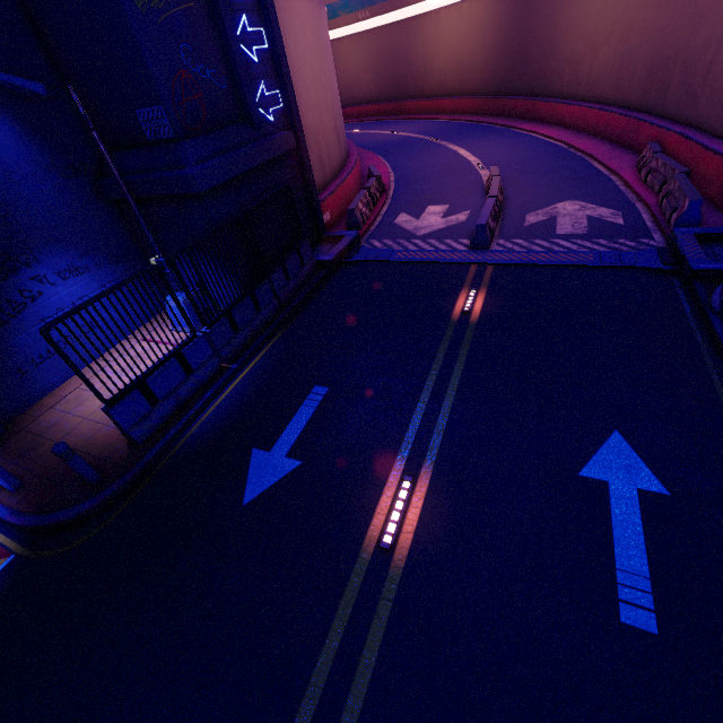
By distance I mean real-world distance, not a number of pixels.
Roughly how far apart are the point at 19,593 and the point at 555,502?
328 inches

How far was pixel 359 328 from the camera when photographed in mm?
9664

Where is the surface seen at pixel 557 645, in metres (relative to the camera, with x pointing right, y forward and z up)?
(2.23, 4.12, -3.24)

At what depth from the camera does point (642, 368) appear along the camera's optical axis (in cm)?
701

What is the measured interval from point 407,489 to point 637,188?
14907mm

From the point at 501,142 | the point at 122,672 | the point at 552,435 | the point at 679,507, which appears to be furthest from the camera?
the point at 501,142

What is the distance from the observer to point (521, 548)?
4.95 meters

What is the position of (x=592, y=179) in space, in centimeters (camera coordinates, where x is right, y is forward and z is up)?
(981, 1535, 775)

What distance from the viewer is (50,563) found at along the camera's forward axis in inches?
234

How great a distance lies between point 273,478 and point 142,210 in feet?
27.7

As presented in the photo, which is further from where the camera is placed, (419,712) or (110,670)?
(110,670)

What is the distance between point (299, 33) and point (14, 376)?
14.6 m

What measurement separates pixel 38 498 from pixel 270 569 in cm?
495

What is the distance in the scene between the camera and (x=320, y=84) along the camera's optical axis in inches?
601

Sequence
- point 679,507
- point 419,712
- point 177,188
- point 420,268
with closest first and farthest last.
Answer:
point 419,712 → point 679,507 → point 177,188 → point 420,268

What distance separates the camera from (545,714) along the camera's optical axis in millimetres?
3729

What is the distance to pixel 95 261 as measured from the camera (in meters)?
9.96

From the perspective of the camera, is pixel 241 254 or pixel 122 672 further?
pixel 241 254

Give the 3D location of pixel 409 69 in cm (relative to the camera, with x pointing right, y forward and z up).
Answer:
(490, 3691, 2981)

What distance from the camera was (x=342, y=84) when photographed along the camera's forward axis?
43.4 meters

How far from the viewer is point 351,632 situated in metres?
4.54

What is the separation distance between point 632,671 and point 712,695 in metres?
0.68

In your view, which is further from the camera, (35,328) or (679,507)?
(35,328)
